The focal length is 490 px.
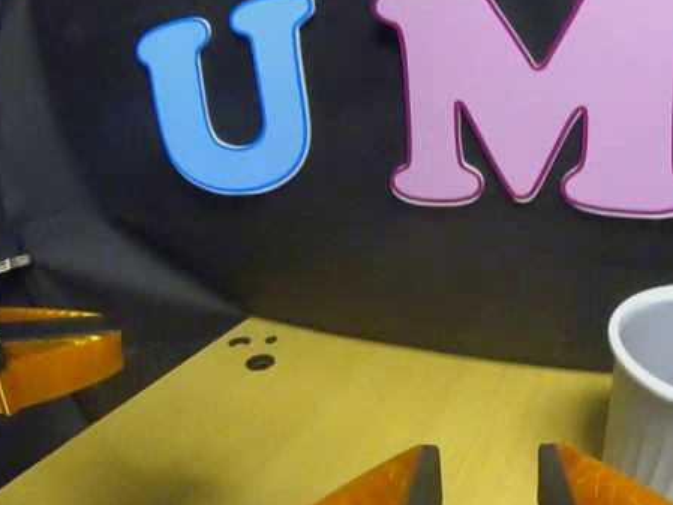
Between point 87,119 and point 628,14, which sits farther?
point 87,119

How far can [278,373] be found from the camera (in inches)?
28.51

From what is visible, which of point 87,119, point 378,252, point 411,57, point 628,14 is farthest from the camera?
point 87,119

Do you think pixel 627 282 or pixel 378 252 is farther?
pixel 378 252

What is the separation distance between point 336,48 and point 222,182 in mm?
286

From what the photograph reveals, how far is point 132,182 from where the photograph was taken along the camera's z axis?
0.806 meters

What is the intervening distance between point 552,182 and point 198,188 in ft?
1.700

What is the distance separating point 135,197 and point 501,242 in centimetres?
64.3

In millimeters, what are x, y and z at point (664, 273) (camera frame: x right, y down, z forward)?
(372, 30, 457)

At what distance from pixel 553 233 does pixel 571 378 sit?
0.836ft

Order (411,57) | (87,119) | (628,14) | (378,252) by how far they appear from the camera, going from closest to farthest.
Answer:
(628,14), (411,57), (378,252), (87,119)

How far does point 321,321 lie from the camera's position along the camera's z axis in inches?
29.88

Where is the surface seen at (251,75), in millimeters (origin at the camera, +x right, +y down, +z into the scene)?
(-122, -250, 575)

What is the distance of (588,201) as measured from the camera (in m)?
0.455

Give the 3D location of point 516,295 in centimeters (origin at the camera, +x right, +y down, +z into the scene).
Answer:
(22.4, 6.4, 56.9)

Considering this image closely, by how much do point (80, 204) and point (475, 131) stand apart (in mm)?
774

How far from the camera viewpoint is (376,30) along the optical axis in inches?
18.51

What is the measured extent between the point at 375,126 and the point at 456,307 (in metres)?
0.288

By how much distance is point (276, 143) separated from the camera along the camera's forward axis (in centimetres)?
60.7

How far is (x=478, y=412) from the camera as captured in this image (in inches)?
22.20

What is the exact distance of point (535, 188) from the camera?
18.82 inches

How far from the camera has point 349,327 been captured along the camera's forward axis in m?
0.737

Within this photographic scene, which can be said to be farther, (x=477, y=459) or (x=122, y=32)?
(x=122, y=32)
